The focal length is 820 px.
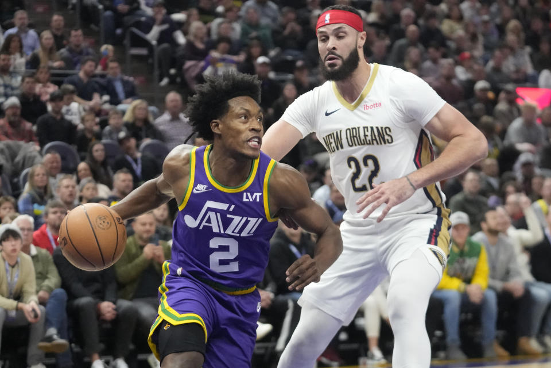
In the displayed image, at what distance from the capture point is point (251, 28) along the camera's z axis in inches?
529

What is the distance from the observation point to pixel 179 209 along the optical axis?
439cm

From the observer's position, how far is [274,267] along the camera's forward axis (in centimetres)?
849

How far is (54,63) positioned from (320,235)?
8.10m

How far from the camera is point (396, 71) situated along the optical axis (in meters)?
5.08

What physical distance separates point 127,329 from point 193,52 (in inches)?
226

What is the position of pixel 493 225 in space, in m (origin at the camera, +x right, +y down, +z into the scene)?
(2.53, 0.48, 9.56)

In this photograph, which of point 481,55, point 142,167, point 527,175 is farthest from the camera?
point 481,55

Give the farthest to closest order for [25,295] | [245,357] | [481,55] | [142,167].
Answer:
[481,55]
[142,167]
[25,295]
[245,357]

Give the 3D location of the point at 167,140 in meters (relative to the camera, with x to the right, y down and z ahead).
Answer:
(-1.41, -0.57, 10.77)

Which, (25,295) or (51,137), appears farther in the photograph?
(51,137)

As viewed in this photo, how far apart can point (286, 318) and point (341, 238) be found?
13.2 ft

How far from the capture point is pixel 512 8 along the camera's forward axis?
1770cm

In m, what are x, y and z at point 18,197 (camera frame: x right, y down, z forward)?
(-2.89, 0.15, 9.25)

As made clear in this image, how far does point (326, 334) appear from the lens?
4.93 meters

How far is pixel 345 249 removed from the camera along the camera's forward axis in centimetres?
504

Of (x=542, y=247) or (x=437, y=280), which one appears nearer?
(x=437, y=280)

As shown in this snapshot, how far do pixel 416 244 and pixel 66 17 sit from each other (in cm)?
1024

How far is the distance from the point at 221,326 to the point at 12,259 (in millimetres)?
3796

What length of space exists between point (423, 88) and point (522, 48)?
12.0 meters

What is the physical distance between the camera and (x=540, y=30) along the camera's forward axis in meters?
17.1

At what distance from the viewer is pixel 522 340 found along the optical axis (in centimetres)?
962

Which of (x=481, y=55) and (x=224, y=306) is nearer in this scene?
(x=224, y=306)
